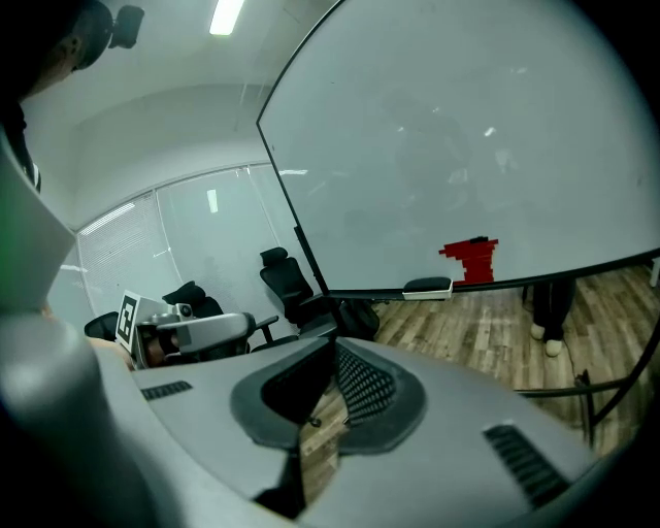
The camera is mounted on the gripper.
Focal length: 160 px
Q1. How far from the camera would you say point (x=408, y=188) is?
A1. Approx. 26.0 cm.

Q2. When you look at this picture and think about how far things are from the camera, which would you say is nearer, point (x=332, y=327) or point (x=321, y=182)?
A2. Point (x=321, y=182).

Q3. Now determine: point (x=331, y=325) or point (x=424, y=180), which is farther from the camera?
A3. Point (x=331, y=325).

